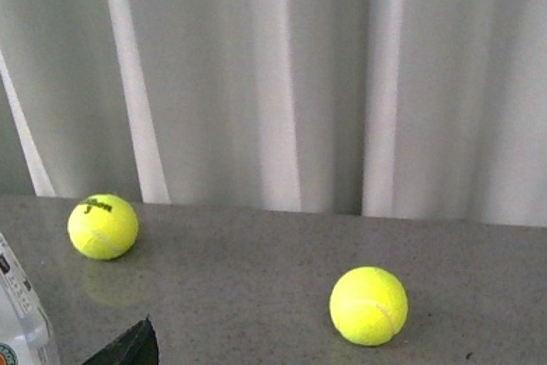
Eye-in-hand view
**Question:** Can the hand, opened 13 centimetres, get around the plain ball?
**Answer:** Yes

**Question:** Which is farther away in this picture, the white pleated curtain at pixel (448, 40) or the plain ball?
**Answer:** The white pleated curtain

